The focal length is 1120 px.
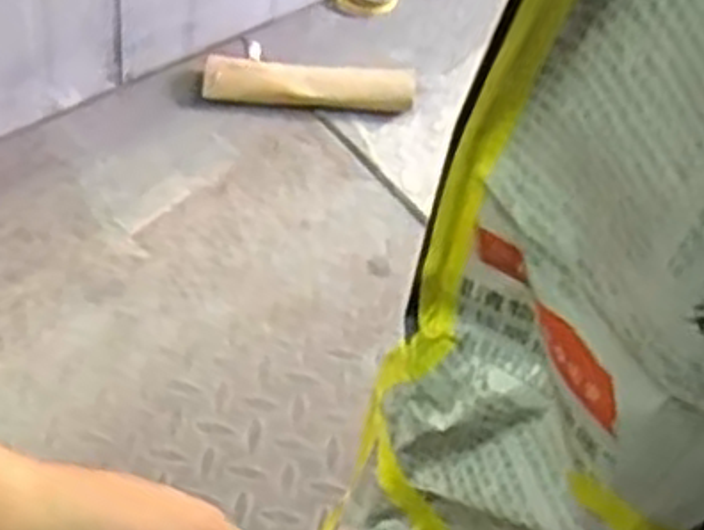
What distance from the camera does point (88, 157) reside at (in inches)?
37.82

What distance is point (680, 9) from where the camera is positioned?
20.3 cm

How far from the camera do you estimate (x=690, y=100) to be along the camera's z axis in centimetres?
20.3

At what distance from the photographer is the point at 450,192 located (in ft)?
0.90

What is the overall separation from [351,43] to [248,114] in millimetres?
145

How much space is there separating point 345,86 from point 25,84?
286 millimetres

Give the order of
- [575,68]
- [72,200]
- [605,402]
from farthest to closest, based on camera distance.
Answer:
1. [72,200]
2. [605,402]
3. [575,68]

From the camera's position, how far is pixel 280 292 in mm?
909

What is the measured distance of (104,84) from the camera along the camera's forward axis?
39.63 inches

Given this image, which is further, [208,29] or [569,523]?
[208,29]

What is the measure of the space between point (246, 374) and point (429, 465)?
0.54 meters

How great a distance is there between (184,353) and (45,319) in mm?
114

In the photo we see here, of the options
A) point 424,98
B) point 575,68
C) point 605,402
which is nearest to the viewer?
point 575,68

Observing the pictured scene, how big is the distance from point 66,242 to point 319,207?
0.713ft

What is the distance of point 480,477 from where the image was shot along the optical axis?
316 mm

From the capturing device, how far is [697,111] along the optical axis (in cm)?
20.1

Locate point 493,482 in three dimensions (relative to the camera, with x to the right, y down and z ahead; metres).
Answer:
(0.039, 0.060, 0.314)

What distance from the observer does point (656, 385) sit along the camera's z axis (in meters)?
0.24

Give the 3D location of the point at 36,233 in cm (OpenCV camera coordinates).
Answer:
(-26.0, -2.6, 90.1)

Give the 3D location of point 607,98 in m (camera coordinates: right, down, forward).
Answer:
(0.049, -0.032, 0.226)

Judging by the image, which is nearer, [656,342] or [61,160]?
[656,342]

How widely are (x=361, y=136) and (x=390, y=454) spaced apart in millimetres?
702
